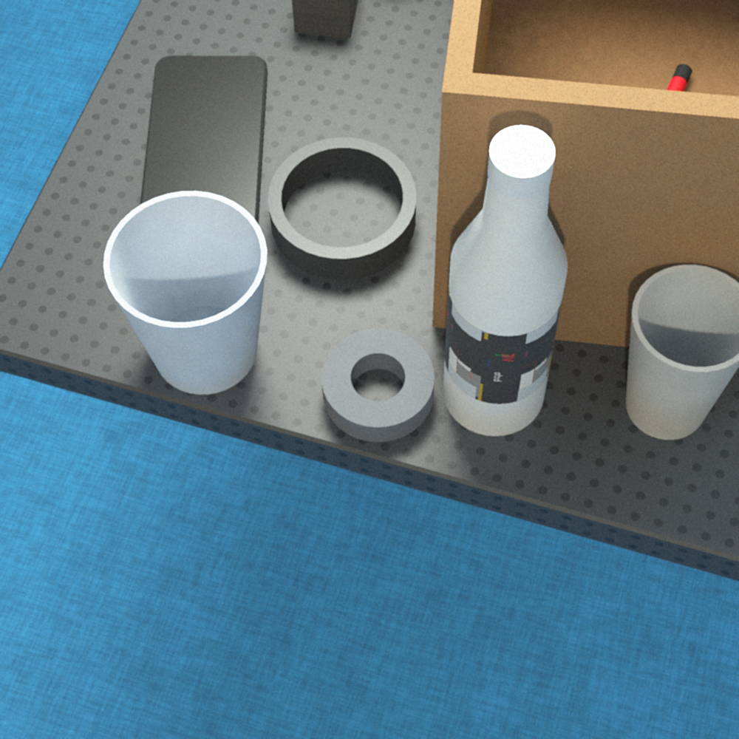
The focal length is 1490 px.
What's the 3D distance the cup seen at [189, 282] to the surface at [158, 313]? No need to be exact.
About 26 mm.
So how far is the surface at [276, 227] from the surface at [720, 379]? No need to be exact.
About 288 mm.
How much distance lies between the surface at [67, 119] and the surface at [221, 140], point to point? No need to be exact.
About 1112 mm.
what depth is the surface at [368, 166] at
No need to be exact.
About 958 mm.
